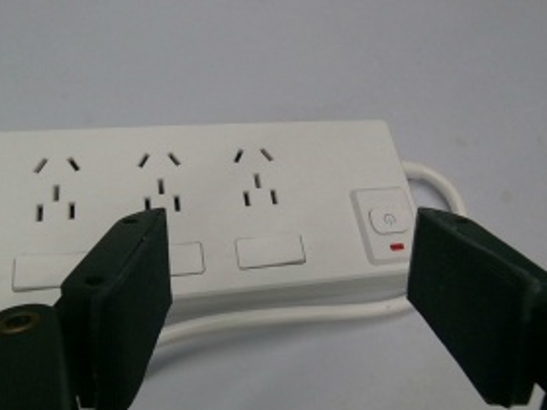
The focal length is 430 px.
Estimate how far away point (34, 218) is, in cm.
17.5
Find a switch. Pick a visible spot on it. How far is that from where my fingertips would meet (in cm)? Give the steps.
Where the fingertips would meet: at (300, 243), depth ~ 11.2 cm
Switch: at (275, 250), depth ~ 18.2 cm
Forward = object depth - fingertip depth = 18.2 - 11.2 = 7.0 cm
Right of the fingertips ~ -0.5 cm
Down from the fingertips ~ 0.4 cm
Straight-line distance = sqrt(forward**2 + right**2 + down**2) = sqrt(7.0**2 + (-0.5)**2 + 0.4**2) = 7.0 cm
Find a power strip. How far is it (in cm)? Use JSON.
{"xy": [285, 197], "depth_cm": 19.4}
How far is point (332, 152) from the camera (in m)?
0.210
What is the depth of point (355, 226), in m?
0.195
